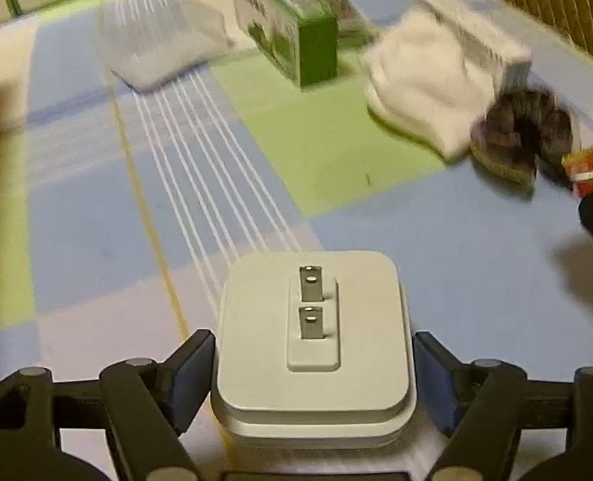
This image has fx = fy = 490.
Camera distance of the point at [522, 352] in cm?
That's 19.9 cm.
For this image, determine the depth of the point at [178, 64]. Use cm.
Around 34.8 cm.
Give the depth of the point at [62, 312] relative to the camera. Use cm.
21.9 cm from the camera.
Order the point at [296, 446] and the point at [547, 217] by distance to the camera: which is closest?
It's the point at [296, 446].
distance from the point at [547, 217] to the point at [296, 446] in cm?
They're about 19.6 cm apart.
